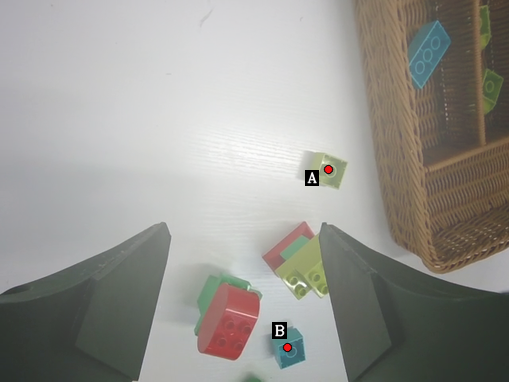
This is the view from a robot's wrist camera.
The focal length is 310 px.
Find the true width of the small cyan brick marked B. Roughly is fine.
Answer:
0.04 m
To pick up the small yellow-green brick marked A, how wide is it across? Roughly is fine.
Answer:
0.04 m
